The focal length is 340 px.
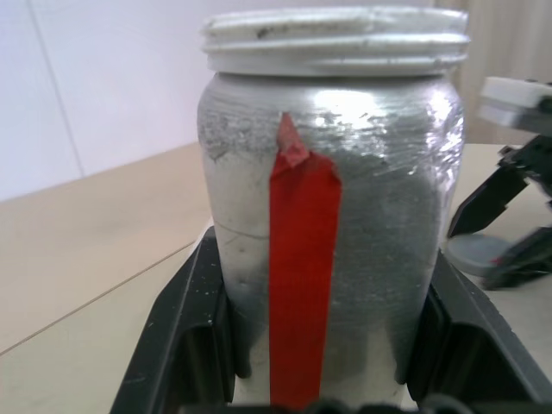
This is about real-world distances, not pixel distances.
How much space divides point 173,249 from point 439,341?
0.272m

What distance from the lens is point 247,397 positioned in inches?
2.91

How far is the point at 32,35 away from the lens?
50.6 centimetres

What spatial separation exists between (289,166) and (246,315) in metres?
0.029

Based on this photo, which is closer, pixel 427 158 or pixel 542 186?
pixel 427 158

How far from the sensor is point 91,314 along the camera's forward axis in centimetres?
23.1

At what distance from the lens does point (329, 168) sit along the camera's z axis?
0.172 ft

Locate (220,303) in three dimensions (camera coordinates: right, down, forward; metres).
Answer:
(-0.010, 0.017, 0.062)

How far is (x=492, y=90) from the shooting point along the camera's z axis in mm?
183

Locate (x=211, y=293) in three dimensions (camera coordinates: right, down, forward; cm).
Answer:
(-1.2, 1.6, 6.3)

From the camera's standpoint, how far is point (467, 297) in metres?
0.062

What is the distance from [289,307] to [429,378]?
0.032 metres

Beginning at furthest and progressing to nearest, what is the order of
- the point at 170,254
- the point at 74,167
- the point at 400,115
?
the point at 74,167, the point at 170,254, the point at 400,115

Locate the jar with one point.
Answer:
[333,216]

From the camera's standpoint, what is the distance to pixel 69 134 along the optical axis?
0.572 metres

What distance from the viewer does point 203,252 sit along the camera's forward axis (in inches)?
2.86

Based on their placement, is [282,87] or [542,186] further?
[542,186]
